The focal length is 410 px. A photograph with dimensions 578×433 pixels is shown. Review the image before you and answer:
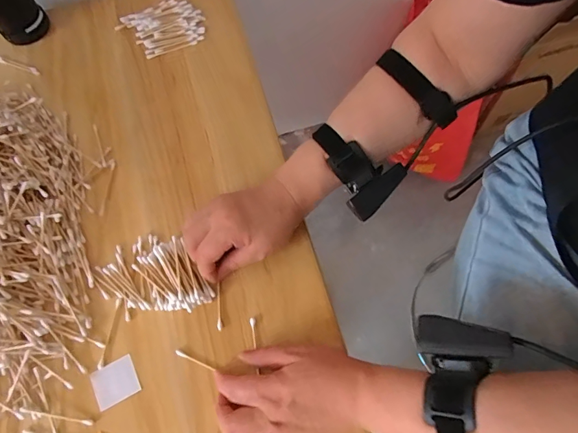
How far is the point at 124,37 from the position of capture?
1.933 ft

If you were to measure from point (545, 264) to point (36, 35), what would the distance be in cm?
70.4

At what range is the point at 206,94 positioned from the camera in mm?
547

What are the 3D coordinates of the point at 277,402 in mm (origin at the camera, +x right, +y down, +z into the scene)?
(-10, 156, 346)

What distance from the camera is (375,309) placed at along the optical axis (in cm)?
94.1

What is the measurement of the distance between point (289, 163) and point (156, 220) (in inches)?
6.93

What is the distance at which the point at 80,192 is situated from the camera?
19.44 inches

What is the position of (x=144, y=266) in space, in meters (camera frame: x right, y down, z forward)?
(-0.158, 0.055, 0.448)

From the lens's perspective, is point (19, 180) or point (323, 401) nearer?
point (323, 401)

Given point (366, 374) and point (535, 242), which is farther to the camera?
point (535, 242)

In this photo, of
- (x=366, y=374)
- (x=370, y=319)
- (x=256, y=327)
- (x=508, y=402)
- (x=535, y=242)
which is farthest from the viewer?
(x=370, y=319)

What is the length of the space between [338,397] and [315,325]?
0.090 meters

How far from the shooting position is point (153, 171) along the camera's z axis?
0.507 m

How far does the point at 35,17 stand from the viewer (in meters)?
0.584

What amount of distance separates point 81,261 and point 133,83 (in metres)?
0.255

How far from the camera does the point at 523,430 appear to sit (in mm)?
265

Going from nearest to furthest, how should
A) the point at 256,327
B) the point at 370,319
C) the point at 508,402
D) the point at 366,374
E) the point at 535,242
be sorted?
the point at 508,402
the point at 366,374
the point at 535,242
the point at 256,327
the point at 370,319

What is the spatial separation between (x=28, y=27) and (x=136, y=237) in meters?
0.356

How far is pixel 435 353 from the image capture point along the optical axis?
0.329 metres

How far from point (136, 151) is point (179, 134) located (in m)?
0.057

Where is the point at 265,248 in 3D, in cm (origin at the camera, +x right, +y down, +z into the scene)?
(-2.4, 3.2, 41.1)

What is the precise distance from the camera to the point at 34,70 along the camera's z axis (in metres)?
0.567
